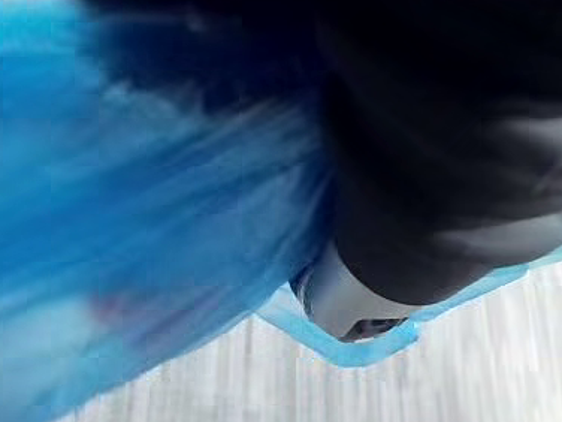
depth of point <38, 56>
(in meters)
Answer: approx. 0.069 m
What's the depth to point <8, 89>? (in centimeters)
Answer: approx. 6.9 cm
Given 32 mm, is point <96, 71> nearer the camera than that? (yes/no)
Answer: no
